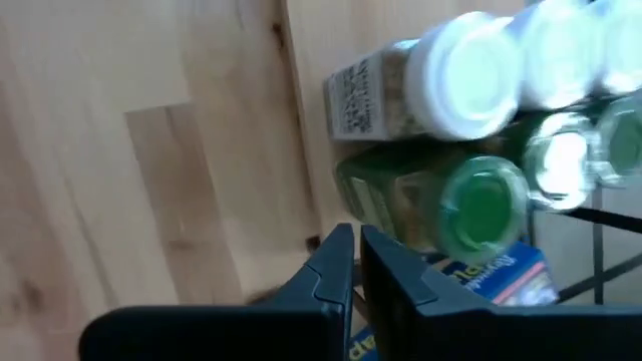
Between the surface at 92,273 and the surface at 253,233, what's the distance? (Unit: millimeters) I'd say 109 mm.
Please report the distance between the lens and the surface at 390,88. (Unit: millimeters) The depth is 136 mm.
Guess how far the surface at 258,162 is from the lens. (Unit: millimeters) 245 mm, roughly.
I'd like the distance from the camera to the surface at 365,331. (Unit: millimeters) 292 mm.
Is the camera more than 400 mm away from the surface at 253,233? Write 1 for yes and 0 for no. 0
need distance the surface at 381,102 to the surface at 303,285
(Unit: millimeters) Approximately 99 mm.
